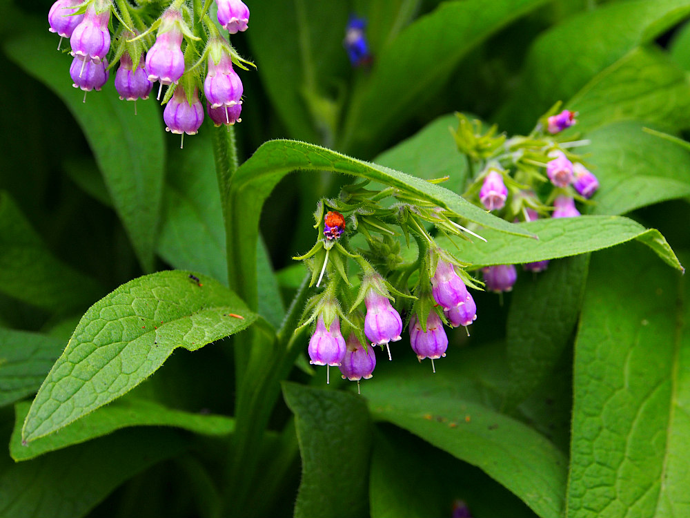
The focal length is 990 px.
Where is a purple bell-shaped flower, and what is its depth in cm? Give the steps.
Location: (428, 338)
Endpoints: (429, 312), (435, 371)
Size in the image = √((435 − 429)² + (371 − 312)²) = 59 px
True size ≈ 1.4 cm
Distance = focal length × true size / size in the image = 990 × 1.4 / 59 = 23.5 cm
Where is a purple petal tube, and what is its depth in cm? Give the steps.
Location: (167, 51)
Endpoints: (162, 83), (173, 9)
Size in the image = √((173 − 162)² + (83 − 9)²) = 75 px
True size ≈ 1.7 cm
Distance = focal length × true size / size in the image = 990 × 1.7 / 75 = 22.4 cm
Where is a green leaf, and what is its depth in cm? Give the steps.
Location: (317, 161)
Endpoints: (228, 206), (526, 231)
Size in the image = √((526 − 228)² + (231 − 206)²) = 299 px
True size ≈ 7.1 cm
Distance = focal length × true size / size in the image = 990 × 7.1 / 299 = 23.5 cm
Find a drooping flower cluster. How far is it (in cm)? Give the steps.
Location: (382, 282)
Endpoints: (367, 378), (397, 193)
Size in the image = √((397 − 367)² + (378 − 193)²) = 187 px
True size ≈ 4.4 cm
Distance = focal length × true size / size in the image = 990 × 4.4 / 187 = 23.3 cm
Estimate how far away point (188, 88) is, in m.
0.226
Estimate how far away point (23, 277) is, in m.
0.308
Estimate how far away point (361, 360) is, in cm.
23.2
